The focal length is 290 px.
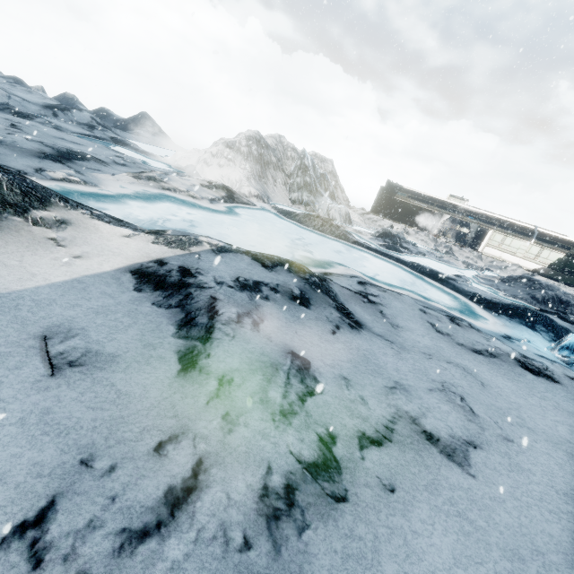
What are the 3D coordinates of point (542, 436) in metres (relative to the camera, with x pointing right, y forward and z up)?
(4.48, 5.04, -2.62)

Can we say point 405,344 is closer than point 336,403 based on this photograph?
No

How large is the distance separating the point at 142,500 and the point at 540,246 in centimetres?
4097

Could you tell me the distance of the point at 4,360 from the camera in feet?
10.2

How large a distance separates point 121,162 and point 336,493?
20378 millimetres

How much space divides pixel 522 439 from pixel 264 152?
90.6 ft

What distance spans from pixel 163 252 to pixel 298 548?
17.9 feet

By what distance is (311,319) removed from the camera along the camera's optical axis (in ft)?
19.2

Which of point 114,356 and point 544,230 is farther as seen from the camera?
point 544,230

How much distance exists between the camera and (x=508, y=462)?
412 cm

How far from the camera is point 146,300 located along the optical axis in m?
4.70

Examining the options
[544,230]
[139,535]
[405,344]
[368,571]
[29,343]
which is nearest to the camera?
[139,535]

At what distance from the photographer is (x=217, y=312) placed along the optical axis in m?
4.76

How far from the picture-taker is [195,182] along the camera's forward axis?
59.1ft

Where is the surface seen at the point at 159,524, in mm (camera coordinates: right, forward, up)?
(-965, 2166, -1790)

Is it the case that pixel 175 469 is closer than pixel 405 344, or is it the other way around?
pixel 175 469

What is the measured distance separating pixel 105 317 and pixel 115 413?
171 centimetres

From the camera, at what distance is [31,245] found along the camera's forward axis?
495 centimetres

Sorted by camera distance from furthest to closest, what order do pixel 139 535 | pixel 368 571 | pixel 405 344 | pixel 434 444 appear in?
pixel 405 344 → pixel 434 444 → pixel 368 571 → pixel 139 535

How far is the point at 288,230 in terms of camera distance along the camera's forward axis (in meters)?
17.0

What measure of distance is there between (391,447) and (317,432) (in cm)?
105

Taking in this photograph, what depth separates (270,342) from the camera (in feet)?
15.2

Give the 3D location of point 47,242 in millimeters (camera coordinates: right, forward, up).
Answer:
(-4301, 5164, 799)
